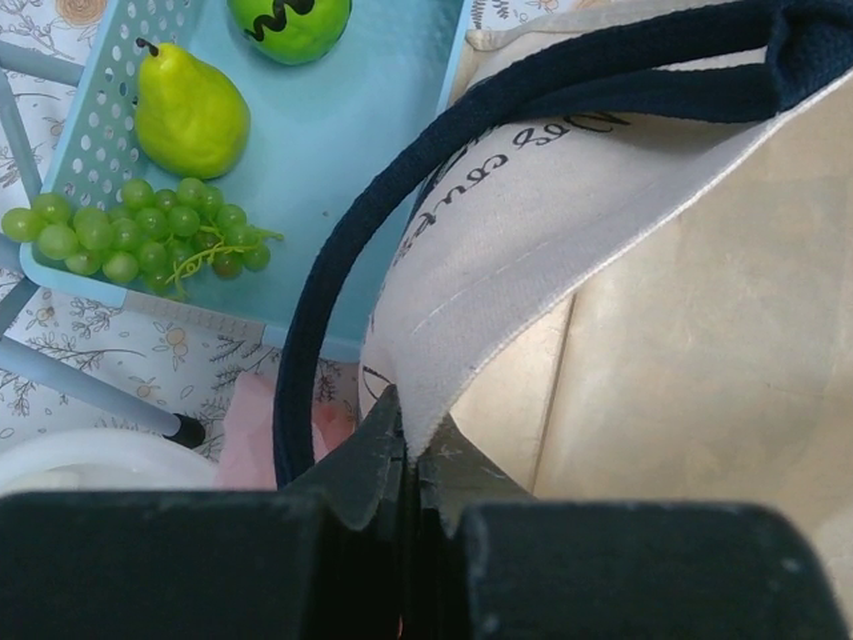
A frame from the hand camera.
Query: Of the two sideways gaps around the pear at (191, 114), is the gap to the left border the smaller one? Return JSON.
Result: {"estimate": "yes"}
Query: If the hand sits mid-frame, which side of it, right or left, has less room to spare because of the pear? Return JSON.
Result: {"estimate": "left"}
